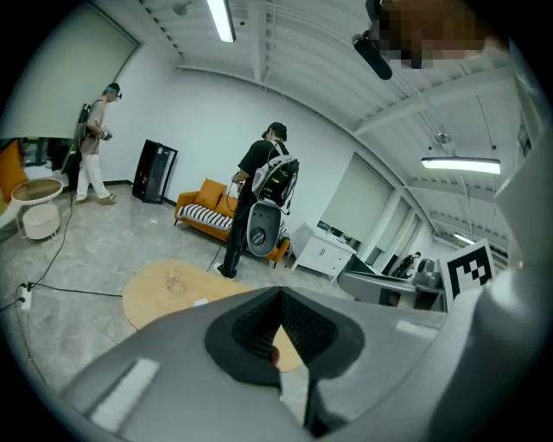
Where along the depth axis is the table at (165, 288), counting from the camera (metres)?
0.493 metres from the camera.
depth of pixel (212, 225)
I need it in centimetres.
Around 164.0 centimetres.
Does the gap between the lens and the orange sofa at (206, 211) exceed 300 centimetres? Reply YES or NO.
NO
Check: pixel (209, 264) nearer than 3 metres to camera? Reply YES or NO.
YES
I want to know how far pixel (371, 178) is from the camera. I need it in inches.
I'd say 96.2 inches.
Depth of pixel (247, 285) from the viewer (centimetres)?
Maybe 142.3 centimetres.
